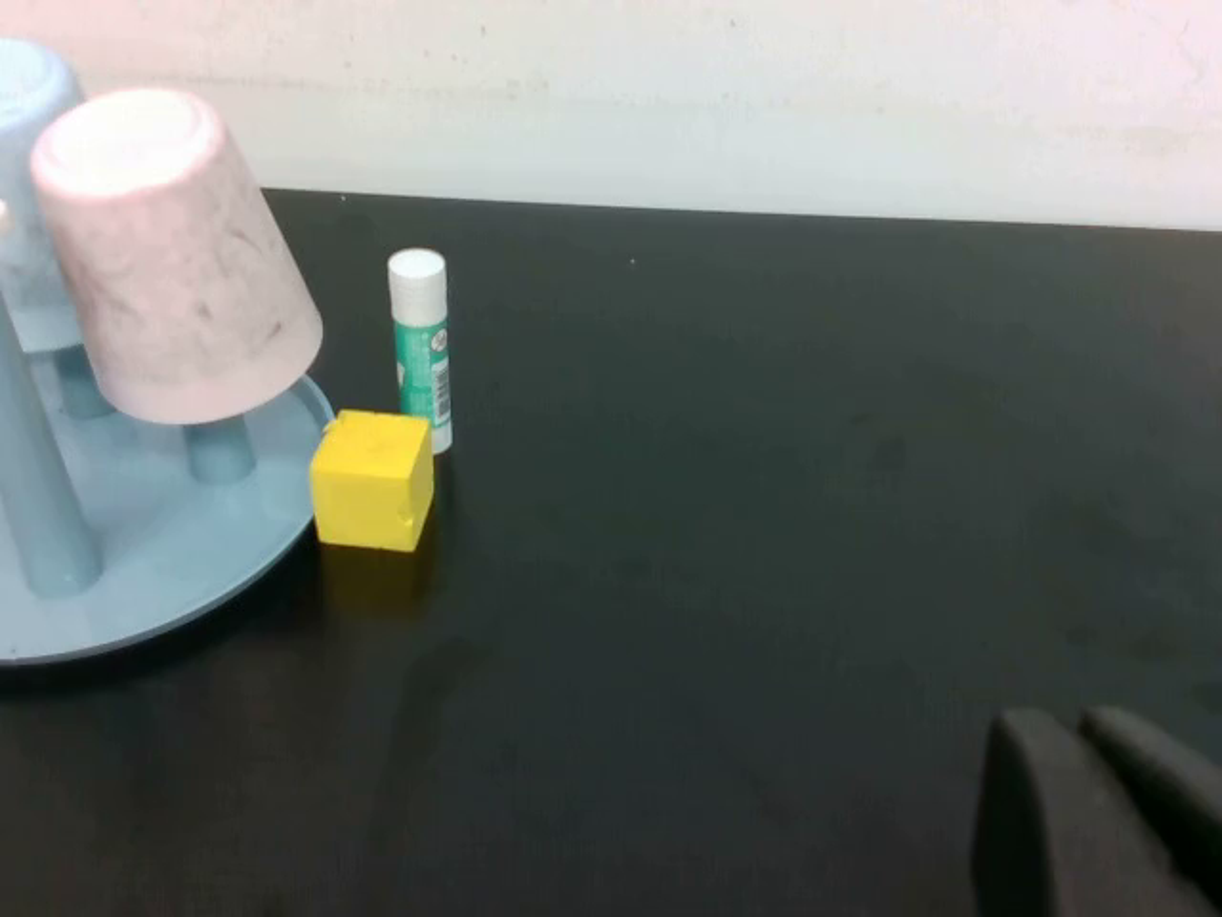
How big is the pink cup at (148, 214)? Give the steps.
True size ≈ 9.5 cm
Edge pixels: (97, 97), (237, 413)
Size in pixels = √((237 − 97)² + (413 − 97)²) = 346 px
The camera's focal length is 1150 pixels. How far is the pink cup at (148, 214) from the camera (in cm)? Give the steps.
Distance from the camera = focal length × true size ÷ size in pixels = 1150 × 9.5 ÷ 346 = 31.6 cm
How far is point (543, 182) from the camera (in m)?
0.578
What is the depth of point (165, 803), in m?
0.315
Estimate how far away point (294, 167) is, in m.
0.573
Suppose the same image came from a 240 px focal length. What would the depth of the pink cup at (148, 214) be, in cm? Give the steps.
Distance from the camera = focal length × true size ÷ size in pixels = 240 × 9.5 ÷ 346 = 6.6 cm
